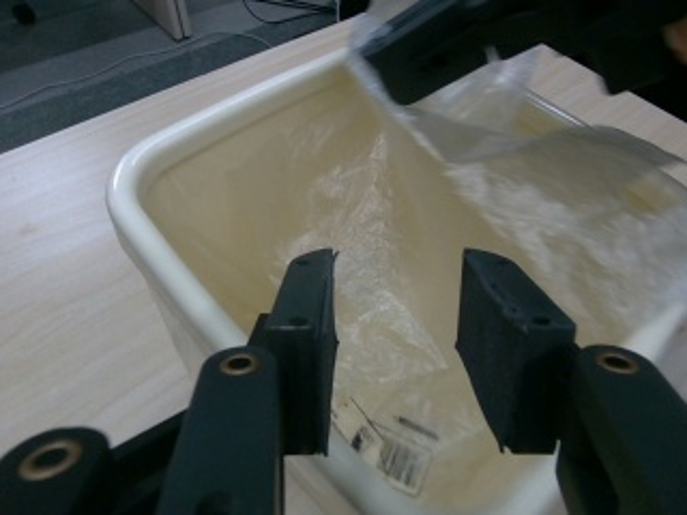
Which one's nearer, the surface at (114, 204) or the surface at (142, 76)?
surface at (114, 204)

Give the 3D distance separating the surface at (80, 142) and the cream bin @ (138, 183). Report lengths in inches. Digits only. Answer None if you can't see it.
10.6

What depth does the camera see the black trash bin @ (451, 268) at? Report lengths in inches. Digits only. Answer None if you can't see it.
None

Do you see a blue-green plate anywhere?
no

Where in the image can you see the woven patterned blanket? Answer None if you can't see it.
None

